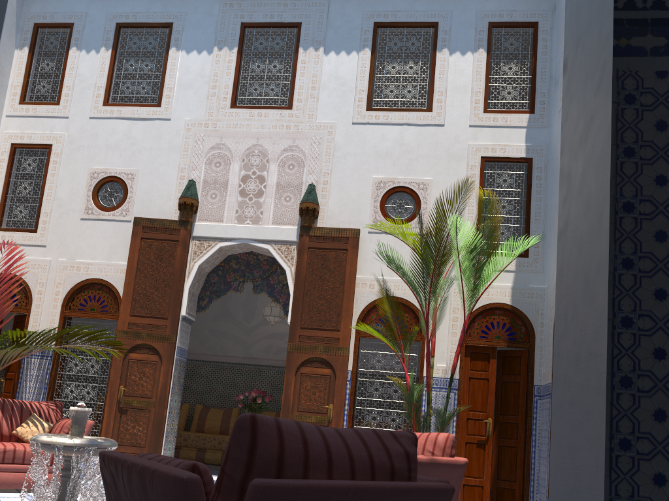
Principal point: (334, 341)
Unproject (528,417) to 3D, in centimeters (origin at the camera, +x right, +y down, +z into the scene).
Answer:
(169, 67, 498)

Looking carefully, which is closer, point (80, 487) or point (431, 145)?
point (80, 487)

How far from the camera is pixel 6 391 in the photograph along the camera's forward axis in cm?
574

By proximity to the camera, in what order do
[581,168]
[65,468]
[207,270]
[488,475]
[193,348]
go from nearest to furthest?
[581,168], [65,468], [488,475], [207,270], [193,348]

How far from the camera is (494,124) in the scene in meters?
5.45

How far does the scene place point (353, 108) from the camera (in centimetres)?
565

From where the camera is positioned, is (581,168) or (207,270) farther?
(207,270)

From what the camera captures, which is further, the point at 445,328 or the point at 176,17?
the point at 176,17

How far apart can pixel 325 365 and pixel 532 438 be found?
1.92 m

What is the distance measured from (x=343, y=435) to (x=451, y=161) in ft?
15.2

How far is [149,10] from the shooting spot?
6122 mm

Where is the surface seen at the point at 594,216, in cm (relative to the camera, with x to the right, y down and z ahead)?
(21, -10, 45)

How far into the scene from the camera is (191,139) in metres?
5.81

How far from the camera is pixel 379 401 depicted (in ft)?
24.4

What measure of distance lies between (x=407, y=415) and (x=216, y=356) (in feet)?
12.8

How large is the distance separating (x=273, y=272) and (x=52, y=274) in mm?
2217

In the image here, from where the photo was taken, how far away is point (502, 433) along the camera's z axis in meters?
5.11

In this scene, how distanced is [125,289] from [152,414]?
1.24 metres

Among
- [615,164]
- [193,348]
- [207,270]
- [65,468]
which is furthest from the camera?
[193,348]

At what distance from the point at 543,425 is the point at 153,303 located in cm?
372

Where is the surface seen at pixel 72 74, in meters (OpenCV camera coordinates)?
(-2.80, -2.85, 6.10)

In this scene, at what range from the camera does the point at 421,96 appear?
7.87 metres

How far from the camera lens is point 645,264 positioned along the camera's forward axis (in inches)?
21.8
